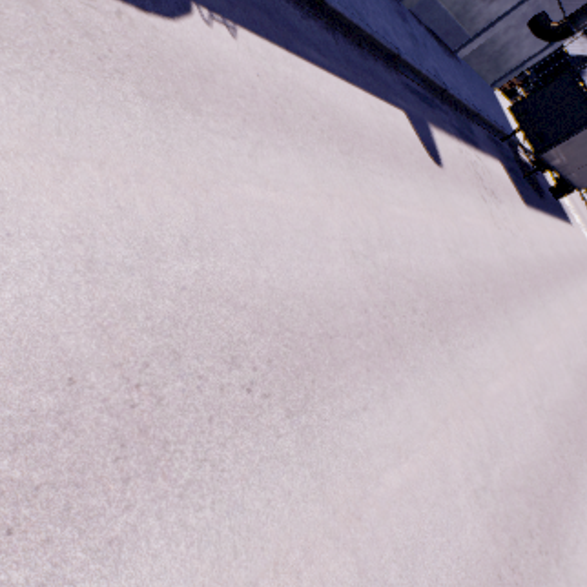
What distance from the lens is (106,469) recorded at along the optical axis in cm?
374

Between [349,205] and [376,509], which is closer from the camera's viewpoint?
[376,509]

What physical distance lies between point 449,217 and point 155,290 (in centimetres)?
1094

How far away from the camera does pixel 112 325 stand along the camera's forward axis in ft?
14.4

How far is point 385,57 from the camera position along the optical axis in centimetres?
1754

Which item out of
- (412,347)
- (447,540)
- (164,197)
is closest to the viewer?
(164,197)

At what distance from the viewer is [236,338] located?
18.2ft

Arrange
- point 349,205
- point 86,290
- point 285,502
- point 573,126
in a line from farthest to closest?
1. point 573,126
2. point 349,205
3. point 285,502
4. point 86,290

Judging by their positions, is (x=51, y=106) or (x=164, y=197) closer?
(x=51, y=106)

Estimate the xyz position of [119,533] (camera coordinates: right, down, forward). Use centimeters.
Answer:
(-112, 154, 360)

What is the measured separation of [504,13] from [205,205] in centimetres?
2907

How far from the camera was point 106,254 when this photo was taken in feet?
15.4

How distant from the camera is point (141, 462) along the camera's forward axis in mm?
3990

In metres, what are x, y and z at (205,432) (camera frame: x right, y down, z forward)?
(-0.73, 1.13, 4.63)

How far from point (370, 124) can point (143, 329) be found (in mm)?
9727

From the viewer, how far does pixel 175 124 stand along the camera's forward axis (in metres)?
6.55

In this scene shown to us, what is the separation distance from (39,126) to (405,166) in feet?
33.2

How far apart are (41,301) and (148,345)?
949 mm

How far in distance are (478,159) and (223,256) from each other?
60.8 feet

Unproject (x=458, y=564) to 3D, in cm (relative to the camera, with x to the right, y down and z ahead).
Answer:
(187, 314, 688)

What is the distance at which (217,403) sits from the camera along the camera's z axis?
16.1ft

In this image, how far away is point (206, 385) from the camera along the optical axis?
4908mm
